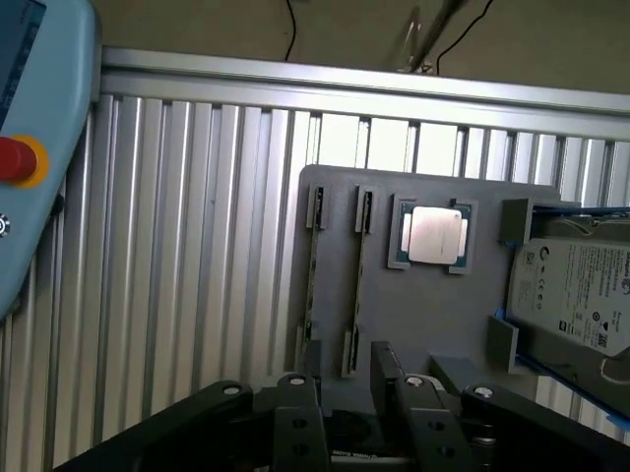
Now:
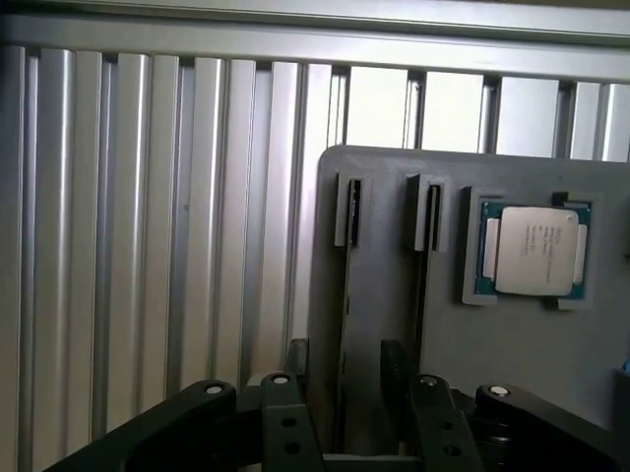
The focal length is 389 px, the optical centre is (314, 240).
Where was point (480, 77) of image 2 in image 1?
[406, 122]
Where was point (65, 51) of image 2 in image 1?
[138, 99]
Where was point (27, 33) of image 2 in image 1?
[115, 86]
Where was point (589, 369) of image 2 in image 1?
[472, 313]
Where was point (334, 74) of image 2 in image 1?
[312, 117]
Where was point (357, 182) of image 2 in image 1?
[321, 188]
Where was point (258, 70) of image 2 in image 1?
[262, 114]
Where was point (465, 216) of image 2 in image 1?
[391, 212]
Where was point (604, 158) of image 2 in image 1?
[486, 177]
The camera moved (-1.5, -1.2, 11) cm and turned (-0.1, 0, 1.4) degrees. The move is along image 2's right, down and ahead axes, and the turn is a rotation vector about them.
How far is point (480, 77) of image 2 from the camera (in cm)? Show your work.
Match in image 1: (406, 122)
Lens distortion: small
Corrected for the turn = (406, 122) rotated by (0.1, 0, -1.4) degrees = (403, 119)
Parallax in x = 403 − 480 = -77 px
Pixels from centre = 403 − 314 = 89 px
Depth = (focal length × move right − pixels from centre × move ahead) / parallax = (389 × (-1.5) − 89 × 11) / (-77) = (-583.5 − 979) / (-77) = -1562.5 / (-77) = 20.3 cm
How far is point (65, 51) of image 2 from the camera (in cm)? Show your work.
Match in image 1: (138, 99)
Lens distortion: small
Corrected for the turn = (138, 99) rotated by (0.1, 0, -1.4) degrees = (134, 103)
Parallax in x = 134 − 65 = 69 px
Pixels from centre = 134 − 314 = -180 px
Depth = (focal length × move right − pixels from centre × move ahead) / parallax = (389 × (-1.5) − (-180) × 11) / 69 = (-583.5 − (-1980)) / 69 = 1396.5 / 69 = 20.2 cm
